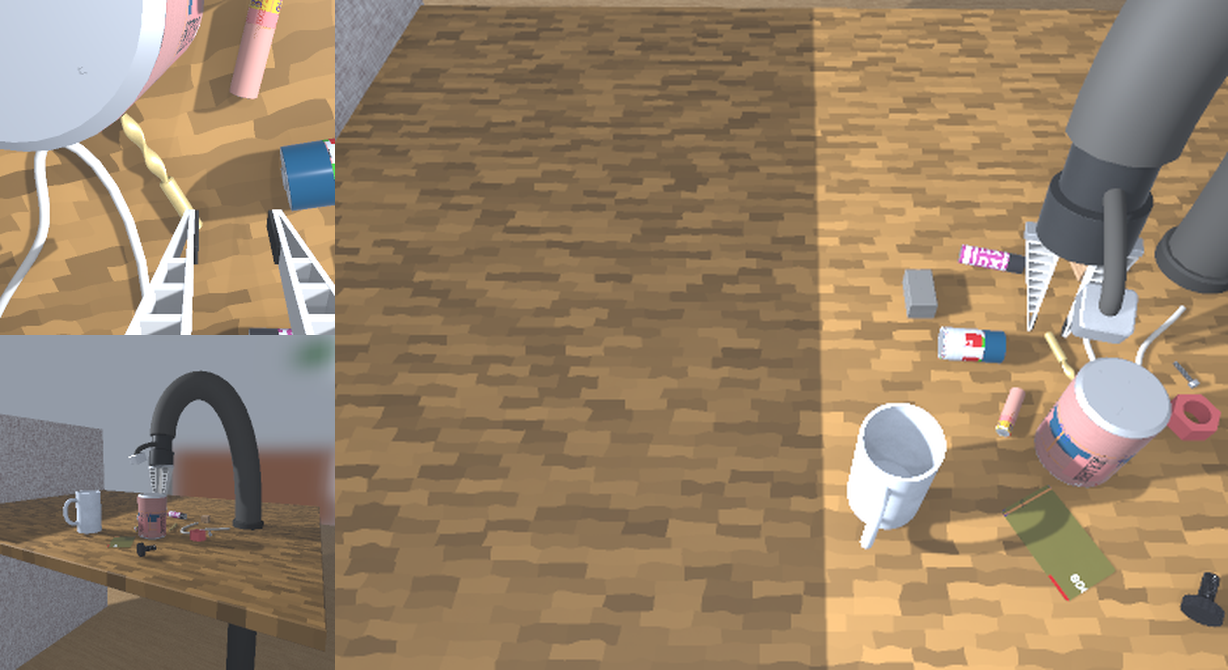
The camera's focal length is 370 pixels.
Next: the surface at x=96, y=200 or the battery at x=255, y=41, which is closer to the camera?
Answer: the battery at x=255, y=41
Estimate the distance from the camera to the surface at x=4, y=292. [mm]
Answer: around 265 mm
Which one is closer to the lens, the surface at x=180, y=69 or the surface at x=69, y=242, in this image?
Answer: the surface at x=180, y=69
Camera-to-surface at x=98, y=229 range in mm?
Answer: around 237 mm
